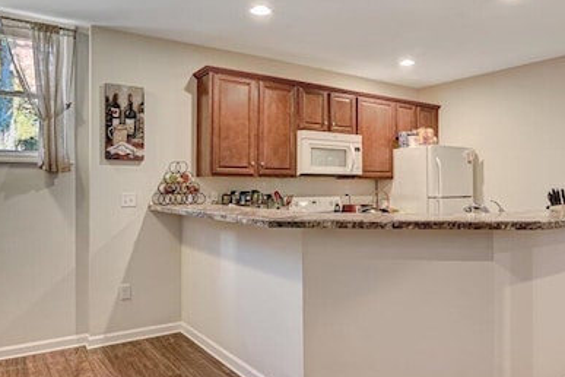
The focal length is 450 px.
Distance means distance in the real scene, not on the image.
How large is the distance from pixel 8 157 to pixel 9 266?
821mm

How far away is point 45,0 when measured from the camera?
314 centimetres

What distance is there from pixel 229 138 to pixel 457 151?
8.58 feet

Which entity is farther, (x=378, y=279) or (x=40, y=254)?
(x=40, y=254)

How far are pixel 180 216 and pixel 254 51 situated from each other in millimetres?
1723

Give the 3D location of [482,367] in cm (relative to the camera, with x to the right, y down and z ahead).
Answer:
(100, 89, 228)

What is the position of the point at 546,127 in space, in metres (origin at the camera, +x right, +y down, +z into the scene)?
(2.66, -0.61, 4.52)

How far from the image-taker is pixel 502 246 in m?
2.29

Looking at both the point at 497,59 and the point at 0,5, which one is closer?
the point at 0,5

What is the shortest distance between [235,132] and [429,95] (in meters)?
3.00

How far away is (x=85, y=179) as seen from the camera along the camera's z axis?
3.67 metres

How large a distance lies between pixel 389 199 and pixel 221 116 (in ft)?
8.08

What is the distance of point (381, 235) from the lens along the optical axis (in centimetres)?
236

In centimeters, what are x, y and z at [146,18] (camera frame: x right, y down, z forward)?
(-104, -131, 346)

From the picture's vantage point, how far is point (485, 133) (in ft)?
16.7

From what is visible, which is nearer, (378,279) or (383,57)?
(378,279)

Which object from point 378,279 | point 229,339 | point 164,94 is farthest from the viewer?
point 164,94

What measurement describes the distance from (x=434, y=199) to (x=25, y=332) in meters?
3.94

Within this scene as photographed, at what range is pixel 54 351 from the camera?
11.7 ft

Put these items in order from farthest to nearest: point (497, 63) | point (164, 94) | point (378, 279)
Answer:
point (497, 63)
point (164, 94)
point (378, 279)

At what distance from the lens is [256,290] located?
288cm

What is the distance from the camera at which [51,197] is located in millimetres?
3583

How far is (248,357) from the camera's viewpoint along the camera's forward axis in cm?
298
